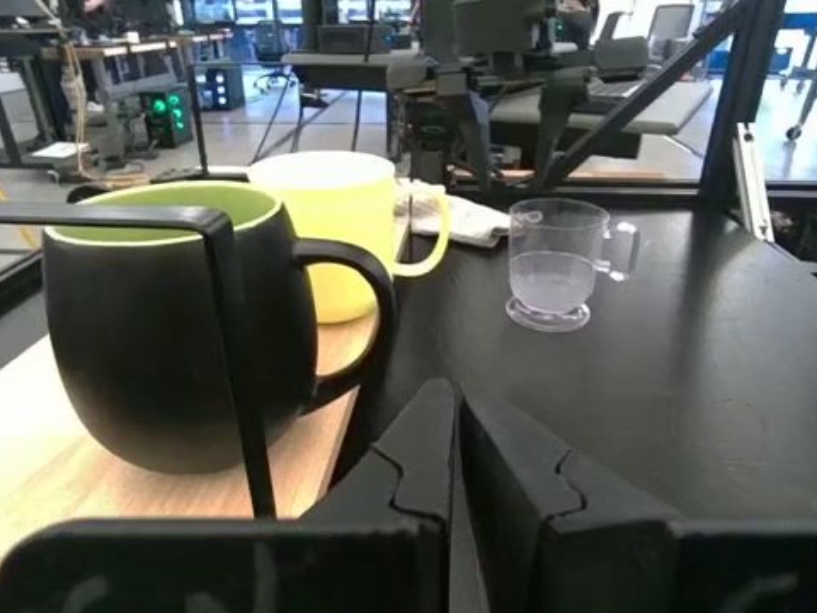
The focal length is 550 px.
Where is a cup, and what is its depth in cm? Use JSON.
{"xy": [559, 237], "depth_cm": 40.9}
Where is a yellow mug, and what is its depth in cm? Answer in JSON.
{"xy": [336, 186], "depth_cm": 32.3}
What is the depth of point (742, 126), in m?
0.673
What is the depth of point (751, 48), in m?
0.642
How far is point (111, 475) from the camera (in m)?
0.256
